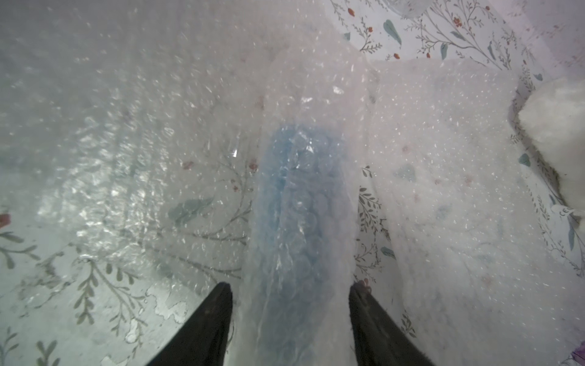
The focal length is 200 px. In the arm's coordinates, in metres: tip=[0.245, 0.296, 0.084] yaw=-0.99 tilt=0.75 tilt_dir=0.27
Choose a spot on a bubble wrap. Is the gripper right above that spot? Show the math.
Bubble wrap: pixel (494, 304)
Spot straight below the gripper: (267, 272)
Offset right in the image ≈ 0.260 m
Offset up in the image ≈ -0.041 m
Image right, in the arm's axes = (cos(yaw), sin(yaw)) = (cos(-0.99), sin(-0.99)) = (0.549, -0.836)
Image up, in the arm's axes = (-sin(yaw), cos(yaw)) = (0.836, 0.549)
Move = offset right × image right + offset up × image up = 0.260 × (0.549, -0.836) + (-0.041) × (0.836, 0.549) = (0.108, -0.240) m
Goal = tip + move = (0.245, 0.296) + (0.108, -0.240) = (0.353, 0.056) m
Distance to move = √(0.108² + (-0.240)²) = 0.263 m
Lined up (within 0.02 m)? 0.263 ≥ 0.02, so no
